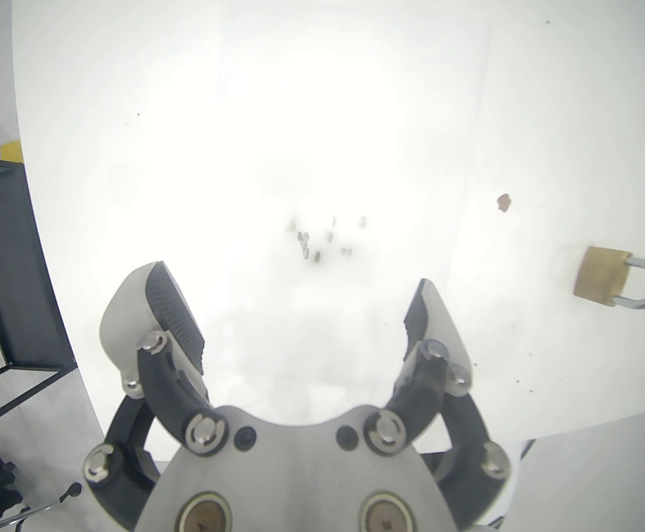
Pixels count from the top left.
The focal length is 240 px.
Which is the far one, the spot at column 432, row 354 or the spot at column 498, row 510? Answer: The spot at column 498, row 510.
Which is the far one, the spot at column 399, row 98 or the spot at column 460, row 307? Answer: The spot at column 460, row 307.
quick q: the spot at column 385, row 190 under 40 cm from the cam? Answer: Yes.
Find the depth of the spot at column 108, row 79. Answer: 18.1 cm.
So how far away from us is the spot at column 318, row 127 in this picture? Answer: 18.2 cm.
